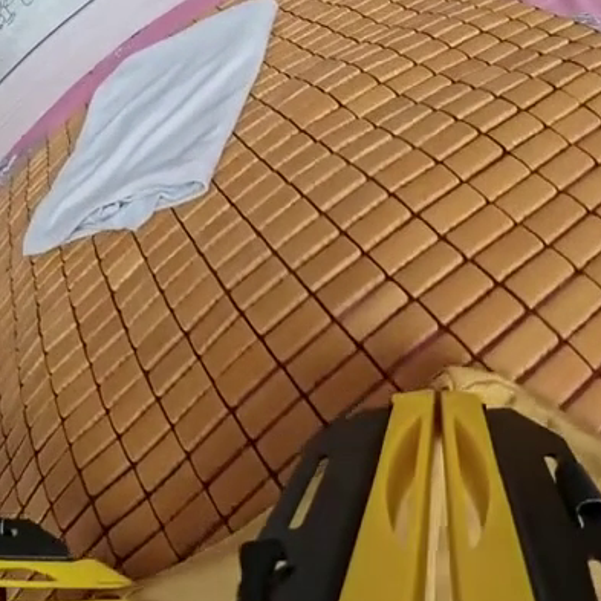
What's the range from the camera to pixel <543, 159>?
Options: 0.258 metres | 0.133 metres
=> 0.258 metres
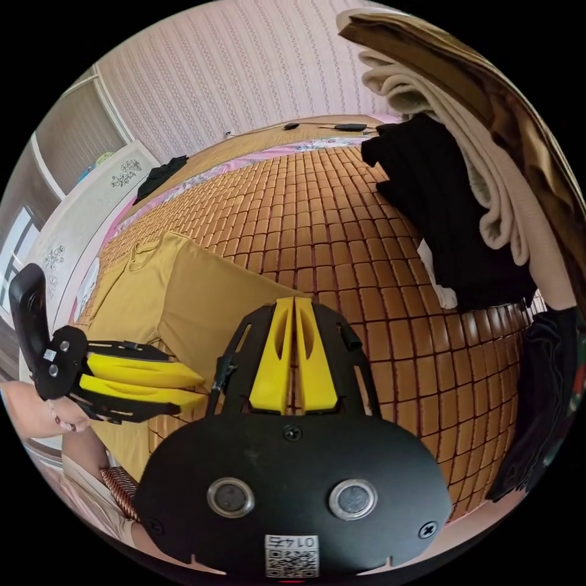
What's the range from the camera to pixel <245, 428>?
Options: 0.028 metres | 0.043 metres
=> 0.043 metres
